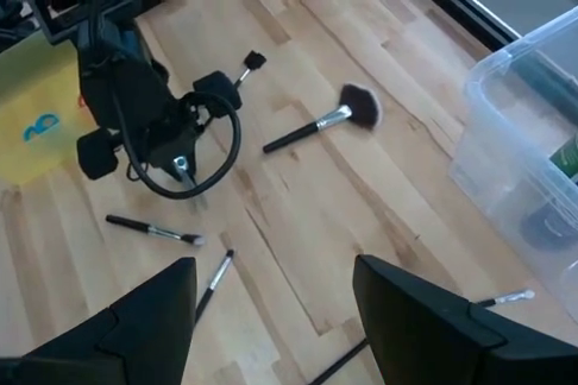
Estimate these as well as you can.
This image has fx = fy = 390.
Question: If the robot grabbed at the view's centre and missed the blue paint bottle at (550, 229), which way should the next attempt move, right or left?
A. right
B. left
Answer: A.

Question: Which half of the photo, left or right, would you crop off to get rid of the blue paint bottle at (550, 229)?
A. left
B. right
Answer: B.

